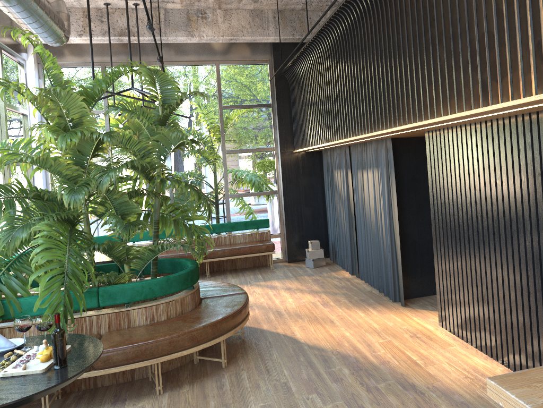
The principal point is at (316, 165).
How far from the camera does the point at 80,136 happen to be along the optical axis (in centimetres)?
429

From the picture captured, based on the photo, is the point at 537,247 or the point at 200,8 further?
the point at 200,8

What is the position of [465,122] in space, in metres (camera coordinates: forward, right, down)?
(3.93, 1.24, -0.36)

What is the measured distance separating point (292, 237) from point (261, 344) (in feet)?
13.1

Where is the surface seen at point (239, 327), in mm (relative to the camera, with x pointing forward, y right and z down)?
(4387, -715, 1500)

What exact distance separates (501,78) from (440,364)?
2.48m

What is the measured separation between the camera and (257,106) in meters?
8.74

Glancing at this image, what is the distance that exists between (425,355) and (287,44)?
20.3 ft

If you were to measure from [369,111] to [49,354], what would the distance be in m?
3.53

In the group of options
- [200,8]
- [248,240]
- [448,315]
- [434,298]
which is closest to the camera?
[448,315]

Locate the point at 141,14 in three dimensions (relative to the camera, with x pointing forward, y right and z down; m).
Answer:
(7.47, -2.78, -2.41)

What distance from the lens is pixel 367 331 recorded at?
4.89m

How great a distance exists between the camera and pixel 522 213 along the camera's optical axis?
353 cm

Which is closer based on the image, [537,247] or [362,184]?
[537,247]

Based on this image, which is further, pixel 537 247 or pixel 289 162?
pixel 289 162

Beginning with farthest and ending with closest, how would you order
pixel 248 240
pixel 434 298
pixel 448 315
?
pixel 248 240 → pixel 434 298 → pixel 448 315

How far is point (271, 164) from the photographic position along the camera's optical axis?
29.0 ft

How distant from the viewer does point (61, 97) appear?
442 centimetres

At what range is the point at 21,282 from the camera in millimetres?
4106

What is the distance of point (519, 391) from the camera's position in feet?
4.60

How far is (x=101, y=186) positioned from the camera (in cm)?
417

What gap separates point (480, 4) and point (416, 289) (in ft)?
12.7

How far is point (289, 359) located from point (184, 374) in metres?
0.93
